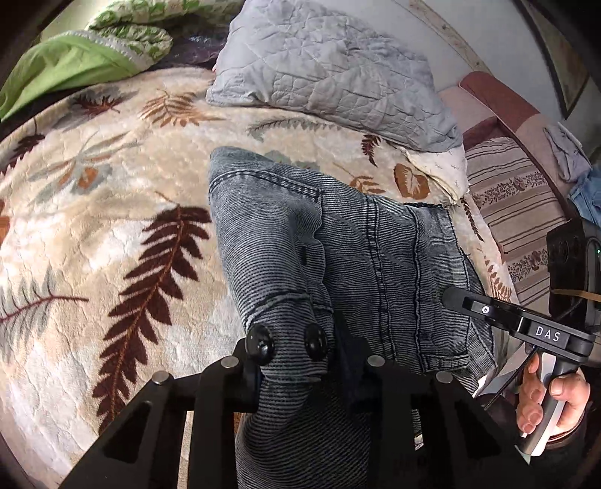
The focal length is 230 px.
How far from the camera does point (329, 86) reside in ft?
1.140

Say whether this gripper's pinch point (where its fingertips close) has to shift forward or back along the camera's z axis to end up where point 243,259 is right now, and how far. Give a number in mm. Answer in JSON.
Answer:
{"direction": "back", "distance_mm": 25}

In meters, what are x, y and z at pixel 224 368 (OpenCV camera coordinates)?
(-0.028, 0.041, 0.076)

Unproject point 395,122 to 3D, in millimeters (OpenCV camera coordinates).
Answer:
(219, -312, 426)

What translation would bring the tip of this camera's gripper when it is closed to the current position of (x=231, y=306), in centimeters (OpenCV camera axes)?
(-5.0, 0.1, 3.3)

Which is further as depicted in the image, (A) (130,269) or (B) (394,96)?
(B) (394,96)

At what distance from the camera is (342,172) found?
1.101 ft

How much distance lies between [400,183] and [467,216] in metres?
0.277

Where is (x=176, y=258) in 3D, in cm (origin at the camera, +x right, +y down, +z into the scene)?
(-9.7, 0.0, 16.4)

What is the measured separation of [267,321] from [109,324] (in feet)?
0.403

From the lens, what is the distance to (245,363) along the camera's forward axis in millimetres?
82

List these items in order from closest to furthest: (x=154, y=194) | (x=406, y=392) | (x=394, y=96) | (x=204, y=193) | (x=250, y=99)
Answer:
(x=406, y=392) → (x=154, y=194) → (x=204, y=193) → (x=250, y=99) → (x=394, y=96)

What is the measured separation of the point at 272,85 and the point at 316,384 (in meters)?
0.446

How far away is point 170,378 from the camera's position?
69 mm

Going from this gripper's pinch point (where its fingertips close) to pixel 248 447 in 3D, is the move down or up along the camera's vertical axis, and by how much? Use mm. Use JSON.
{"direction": "down", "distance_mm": 45}

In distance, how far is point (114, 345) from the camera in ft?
0.359

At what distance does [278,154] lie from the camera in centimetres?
29.8

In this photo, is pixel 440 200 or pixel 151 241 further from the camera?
pixel 440 200

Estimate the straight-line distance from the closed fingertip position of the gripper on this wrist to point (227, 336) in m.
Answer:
0.058

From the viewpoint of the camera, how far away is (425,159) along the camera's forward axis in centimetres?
50.0

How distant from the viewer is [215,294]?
0.536 feet

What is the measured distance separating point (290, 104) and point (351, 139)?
144 mm

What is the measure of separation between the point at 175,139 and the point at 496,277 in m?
0.674

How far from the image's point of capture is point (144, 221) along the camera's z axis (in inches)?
6.48

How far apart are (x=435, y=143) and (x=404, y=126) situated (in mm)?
108

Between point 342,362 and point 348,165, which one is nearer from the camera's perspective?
point 342,362

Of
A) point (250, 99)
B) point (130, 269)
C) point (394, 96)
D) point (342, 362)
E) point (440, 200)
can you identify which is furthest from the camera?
point (440, 200)
